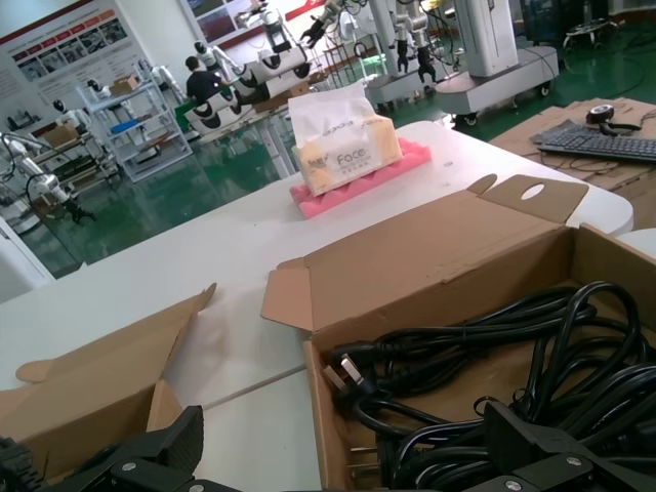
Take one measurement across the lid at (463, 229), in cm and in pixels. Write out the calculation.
True size ≈ 31.6 cm
Opposite edges: (262, 316), (575, 182)
Size in the image = √((575 − 262)² + (316 − 182)²) = 340 px
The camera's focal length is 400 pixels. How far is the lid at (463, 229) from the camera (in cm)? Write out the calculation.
Depth = focal length × true size / size in the image = 400 × 31.6 / 340 = 37.2 cm
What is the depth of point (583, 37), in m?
2.703
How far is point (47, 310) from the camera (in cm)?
76.1
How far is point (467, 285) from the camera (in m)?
0.335
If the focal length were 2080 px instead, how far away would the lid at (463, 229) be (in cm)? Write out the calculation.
Depth = focal length × true size / size in the image = 2080 × 31.6 / 340 = 193.3 cm
